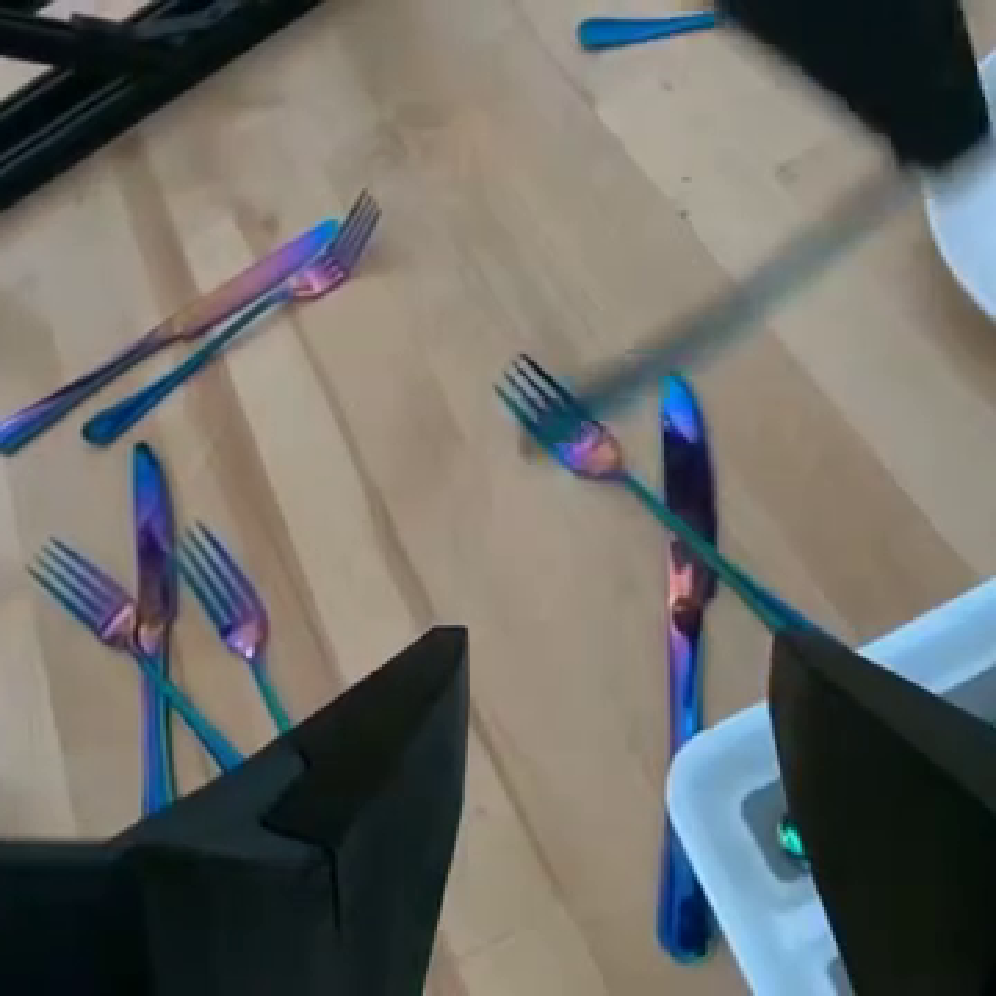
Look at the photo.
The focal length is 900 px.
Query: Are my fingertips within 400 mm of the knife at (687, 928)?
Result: Yes
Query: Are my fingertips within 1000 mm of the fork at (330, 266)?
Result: Yes
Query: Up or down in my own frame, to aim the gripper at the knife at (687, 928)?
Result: Down
